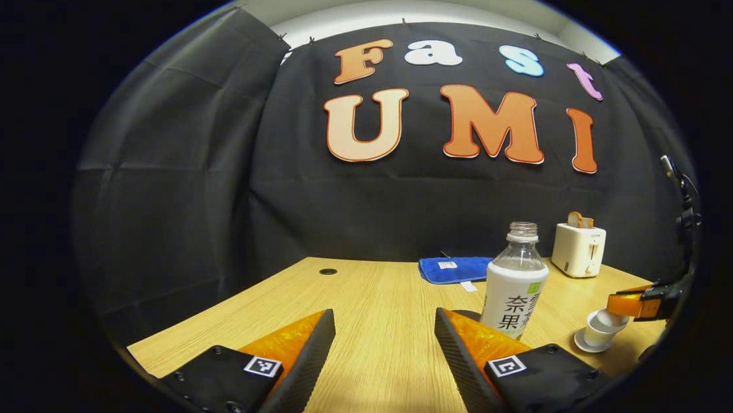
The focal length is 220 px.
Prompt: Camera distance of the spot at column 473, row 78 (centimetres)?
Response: 59.7 centimetres

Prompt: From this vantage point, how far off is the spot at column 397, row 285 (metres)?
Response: 0.471 metres

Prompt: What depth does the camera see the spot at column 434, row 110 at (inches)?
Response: 25.2 inches

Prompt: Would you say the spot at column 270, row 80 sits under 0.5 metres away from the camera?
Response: no

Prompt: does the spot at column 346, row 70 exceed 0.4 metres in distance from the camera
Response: yes

